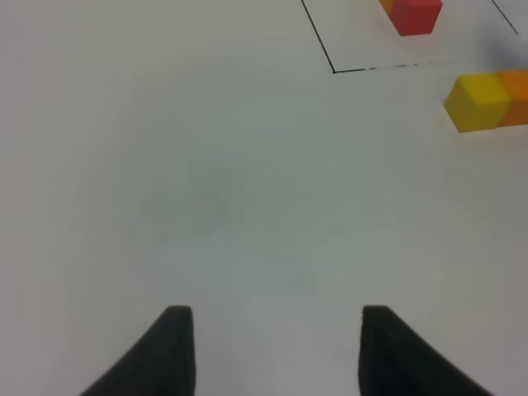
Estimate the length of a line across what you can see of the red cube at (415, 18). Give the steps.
Actual size ≈ 5.4 cm
Edges: (390, 18), (436, 18)
Size in pixels = 436 - 390 = 46 px
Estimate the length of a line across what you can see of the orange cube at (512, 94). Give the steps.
Actual size ≈ 5.2 cm
Edges: (512, 71), (514, 125)
Size in pixels = sqrt((514 - 512)^2 + (125 - 71)^2) = 54 px
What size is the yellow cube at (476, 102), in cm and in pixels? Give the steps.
Actual size ≈ 6.3 cm
Edges: (444, 105), (511, 100)
Size in pixels = sqrt((511 - 444)^2 + (105 - 100)^2) = 67 px
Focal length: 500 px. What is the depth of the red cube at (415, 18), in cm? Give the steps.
Distance = focal length * actual size / size in pixels = 500 * 5.4 / 46 = 58.7 cm
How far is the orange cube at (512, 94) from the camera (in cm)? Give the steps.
Distance = focal length * actual size / size in pixels = 500 * 5.2 / 54 = 48.1 cm
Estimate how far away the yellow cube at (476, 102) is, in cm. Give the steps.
Distance = focal length * actual size / size in pixels = 500 * 6.3 / 67 = 47.0 cm
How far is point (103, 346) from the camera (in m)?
0.337
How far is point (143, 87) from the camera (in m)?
0.504
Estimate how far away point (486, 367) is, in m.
0.350
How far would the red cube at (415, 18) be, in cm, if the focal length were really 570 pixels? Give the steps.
Distance = focal length * actual size / size in pixels = 570 * 5.4 / 46 = 66.9 cm
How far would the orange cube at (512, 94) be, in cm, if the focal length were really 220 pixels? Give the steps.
Distance = focal length * actual size / size in pixels = 220 * 5.2 / 54 = 21.2 cm
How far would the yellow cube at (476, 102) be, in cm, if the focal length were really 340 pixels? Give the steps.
Distance = focal length * actual size / size in pixels = 340 * 6.3 / 67 = 32.0 cm
